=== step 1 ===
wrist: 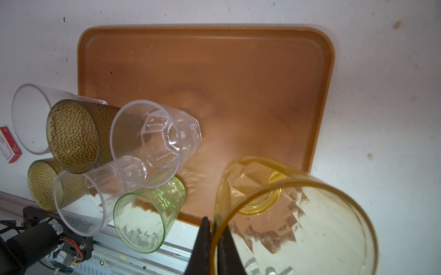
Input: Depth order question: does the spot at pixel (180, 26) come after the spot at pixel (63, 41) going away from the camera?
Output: No
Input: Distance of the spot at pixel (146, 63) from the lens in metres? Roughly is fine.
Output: 0.24m
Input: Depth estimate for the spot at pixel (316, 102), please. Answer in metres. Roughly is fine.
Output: 0.19m
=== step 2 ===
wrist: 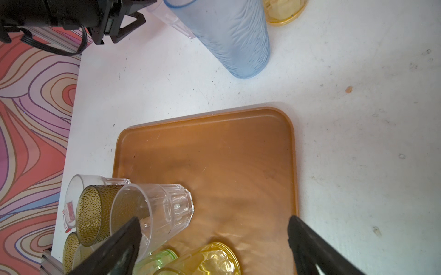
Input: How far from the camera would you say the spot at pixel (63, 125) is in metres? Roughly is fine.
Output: 0.61m
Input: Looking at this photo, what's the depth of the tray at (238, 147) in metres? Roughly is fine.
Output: 0.23m
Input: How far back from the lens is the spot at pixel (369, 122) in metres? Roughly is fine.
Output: 0.16m
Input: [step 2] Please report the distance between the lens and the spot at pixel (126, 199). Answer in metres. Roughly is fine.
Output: 0.21m
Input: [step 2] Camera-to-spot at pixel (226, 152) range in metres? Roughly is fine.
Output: 0.23m
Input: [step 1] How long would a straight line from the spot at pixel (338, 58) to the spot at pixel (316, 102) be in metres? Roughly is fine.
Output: 0.05m
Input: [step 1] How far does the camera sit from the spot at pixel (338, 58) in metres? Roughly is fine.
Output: 0.18m
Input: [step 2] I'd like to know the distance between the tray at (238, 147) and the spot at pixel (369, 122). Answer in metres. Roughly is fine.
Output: 0.14m
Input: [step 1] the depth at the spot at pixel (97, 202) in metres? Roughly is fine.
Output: 0.24m
